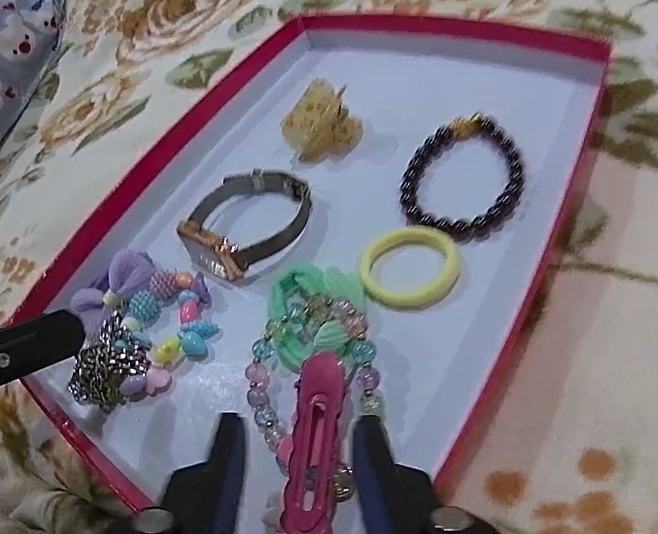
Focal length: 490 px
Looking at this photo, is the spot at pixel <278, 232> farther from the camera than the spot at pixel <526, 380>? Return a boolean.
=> True
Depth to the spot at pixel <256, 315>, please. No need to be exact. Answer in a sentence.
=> The camera sees the spot at pixel <256, 315> at a depth of 20 cm.
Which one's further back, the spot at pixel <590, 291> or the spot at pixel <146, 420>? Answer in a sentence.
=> Of the spot at pixel <590, 291> and the spot at pixel <146, 420>, the one farther from the camera is the spot at pixel <146, 420>.
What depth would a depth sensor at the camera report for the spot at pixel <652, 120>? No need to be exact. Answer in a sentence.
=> By my estimate, the spot at pixel <652, 120> is 20 cm from the camera.
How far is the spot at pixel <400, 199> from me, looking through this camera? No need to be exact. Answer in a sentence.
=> The spot at pixel <400, 199> lies at roughly 21 cm from the camera.
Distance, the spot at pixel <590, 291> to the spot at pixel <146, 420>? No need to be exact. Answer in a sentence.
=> The estimated distance from the spot at pixel <146, 420> to the spot at pixel <590, 291> is 18 cm.
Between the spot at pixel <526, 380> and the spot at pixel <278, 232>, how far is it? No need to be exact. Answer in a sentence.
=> The spot at pixel <526, 380> lies at a distance from the spot at pixel <278, 232> of about 12 cm.
